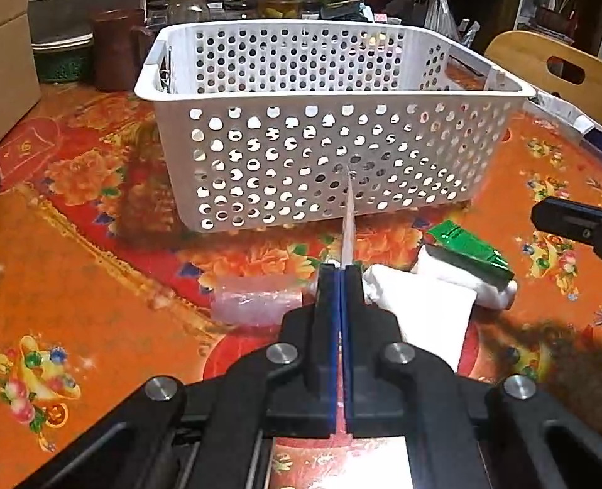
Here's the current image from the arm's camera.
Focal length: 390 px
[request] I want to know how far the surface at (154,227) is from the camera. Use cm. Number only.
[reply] 30.5
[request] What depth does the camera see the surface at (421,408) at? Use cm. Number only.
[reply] 6.6
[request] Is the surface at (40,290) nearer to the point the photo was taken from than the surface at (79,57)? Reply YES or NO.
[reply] YES.
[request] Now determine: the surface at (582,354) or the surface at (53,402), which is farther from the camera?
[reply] surface at (582,354)
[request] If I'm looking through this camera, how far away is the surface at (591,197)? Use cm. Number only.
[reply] 37.3
